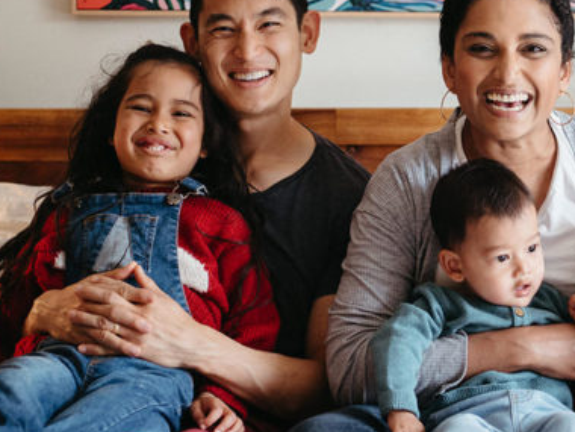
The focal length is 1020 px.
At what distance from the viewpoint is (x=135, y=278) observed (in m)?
1.60

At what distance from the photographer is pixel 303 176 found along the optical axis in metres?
1.85

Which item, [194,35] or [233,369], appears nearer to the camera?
[233,369]

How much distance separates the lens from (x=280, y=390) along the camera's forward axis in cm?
157

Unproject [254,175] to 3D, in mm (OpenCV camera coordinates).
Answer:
(-55, -74, 1856)

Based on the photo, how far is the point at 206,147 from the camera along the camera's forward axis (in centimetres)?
180

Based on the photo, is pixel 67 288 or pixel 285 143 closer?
pixel 67 288

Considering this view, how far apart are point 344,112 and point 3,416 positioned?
1.22m

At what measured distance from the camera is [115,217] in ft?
5.53

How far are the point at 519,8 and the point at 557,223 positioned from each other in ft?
1.13

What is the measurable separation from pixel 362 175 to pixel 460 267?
44cm

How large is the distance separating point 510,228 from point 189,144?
57cm

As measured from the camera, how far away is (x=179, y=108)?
67.9 inches

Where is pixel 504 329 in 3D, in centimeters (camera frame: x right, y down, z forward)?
(32, 17, 150)

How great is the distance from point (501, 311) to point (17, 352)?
724 millimetres

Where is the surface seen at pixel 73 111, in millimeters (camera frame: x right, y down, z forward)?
(-472, -235, 2353)

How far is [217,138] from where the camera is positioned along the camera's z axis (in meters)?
1.80

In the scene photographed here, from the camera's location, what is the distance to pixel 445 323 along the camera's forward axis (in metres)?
1.51

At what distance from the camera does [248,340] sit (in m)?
1.65
